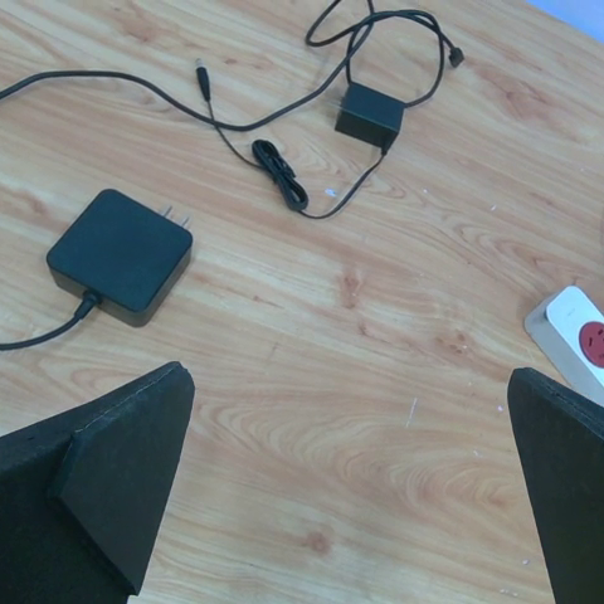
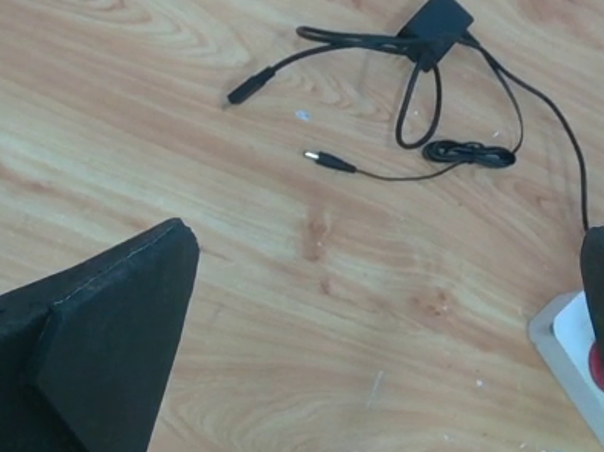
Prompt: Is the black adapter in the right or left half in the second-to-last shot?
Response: left

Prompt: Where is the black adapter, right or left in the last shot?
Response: right

